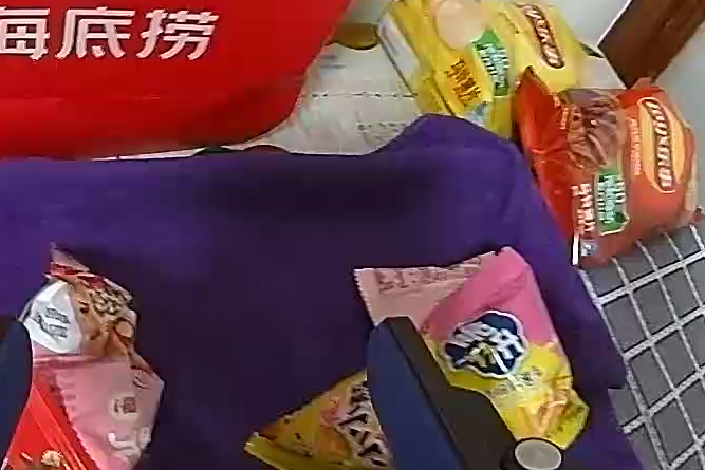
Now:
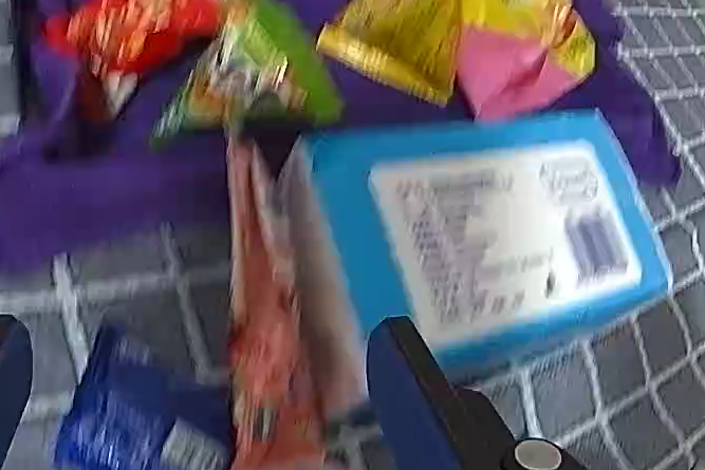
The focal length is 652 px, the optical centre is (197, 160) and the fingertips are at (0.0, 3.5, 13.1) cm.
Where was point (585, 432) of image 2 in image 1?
out of view
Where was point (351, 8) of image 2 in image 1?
[289, 429]
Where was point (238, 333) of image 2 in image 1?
out of view
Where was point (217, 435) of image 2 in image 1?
out of view
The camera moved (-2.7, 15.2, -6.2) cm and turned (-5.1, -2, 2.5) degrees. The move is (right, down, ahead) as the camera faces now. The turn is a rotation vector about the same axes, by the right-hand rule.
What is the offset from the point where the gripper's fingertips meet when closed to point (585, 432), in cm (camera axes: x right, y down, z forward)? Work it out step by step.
Match in image 1: out of view, so can't triangulate
Depth ≈ 23.2 cm
Right of the camera ≈ 17.1 cm
Down from the camera ≈ 12.0 cm
From the fingertips = (right, down, depth) − fingertips = (17.1, 12.0, 23.2) − (0.0, 3.5, 13.1) = (17.1, 8.5, 10.1) cm
If I closed now, would that point be between the fingertips? no
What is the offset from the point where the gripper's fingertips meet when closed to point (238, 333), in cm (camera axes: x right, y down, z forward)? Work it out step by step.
Match in image 1: out of view, so can't triangulate
Depth ≈ 20.8 cm
Right of the camera ≈ 1.3 cm
Down from the camera ≈ 5.7 cm
From the fingertips = (right, down, depth) − fingertips = (1.3, 5.7, 20.8) − (0.0, 3.5, 13.1) = (1.3, 2.2, 7.7) cm
If I closed now, would that point be between the fingertips? no
